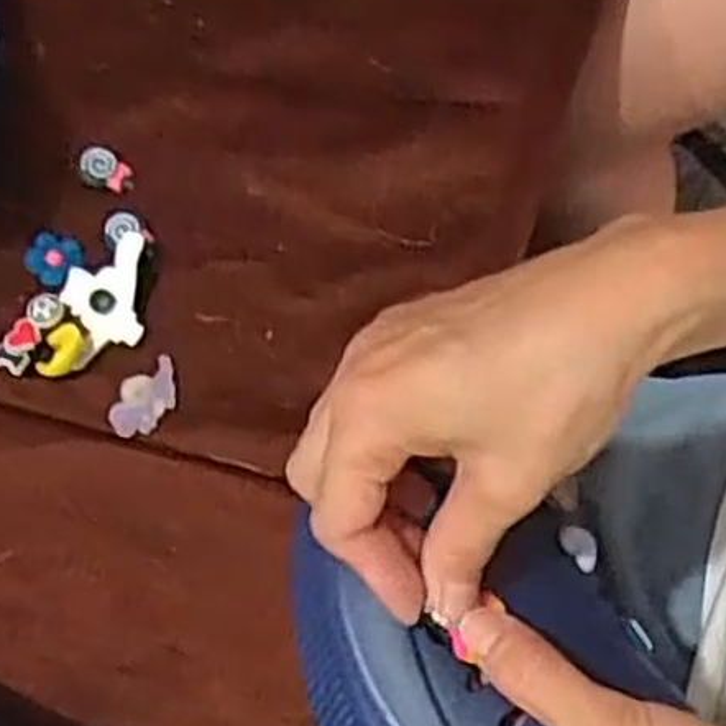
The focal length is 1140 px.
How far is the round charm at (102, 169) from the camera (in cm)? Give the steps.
Edge pixels: (77, 169), (132, 169)
True span ≈ 2.5 cm
Span in pixels = 132 - 77 = 55 px
Distance from the camera = focal length * true span / span in pixels = 1140 * 2.5 / 55 = 51.8 cm
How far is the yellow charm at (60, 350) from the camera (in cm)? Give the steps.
Edge pixels: (74, 322), (50, 379)
True span ≈ 2.7 cm
Span in pixels = sqrt((74 - 50)^2 + (379 - 322)^2) = 62 px
Distance from the camera = focal length * true span / span in pixels = 1140 * 2.7 / 62 = 49.6 cm
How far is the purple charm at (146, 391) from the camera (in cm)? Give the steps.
Edge pixels: (174, 365), (113, 431)
True span ≈ 3.8 cm
Span in pixels = sqrt((174 - 113)^2 + (431 - 365)^2) = 90 px
Distance from the camera = focal length * true span / span in pixels = 1140 * 3.8 / 90 = 48.1 cm
